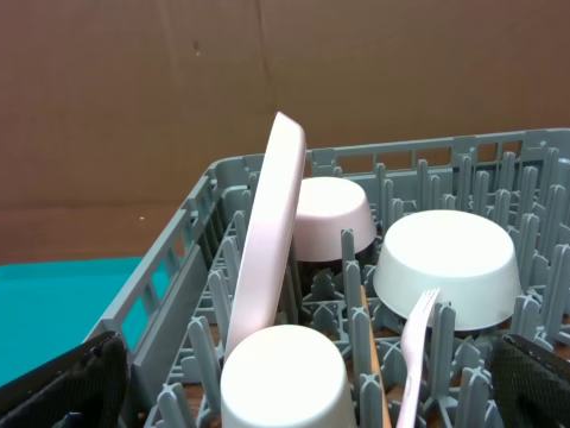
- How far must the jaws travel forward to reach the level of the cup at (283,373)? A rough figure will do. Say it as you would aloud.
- Two inches
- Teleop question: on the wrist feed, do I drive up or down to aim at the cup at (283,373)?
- Down
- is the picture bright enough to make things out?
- yes, it's well lit
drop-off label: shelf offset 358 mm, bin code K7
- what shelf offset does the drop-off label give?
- 358 mm
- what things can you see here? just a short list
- grey dish rack, upside-down white and pink cups or bowls, a pale pink plate, a fork, a wooden stick
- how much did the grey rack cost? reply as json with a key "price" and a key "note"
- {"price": null, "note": "can't tell the price from a photo"}
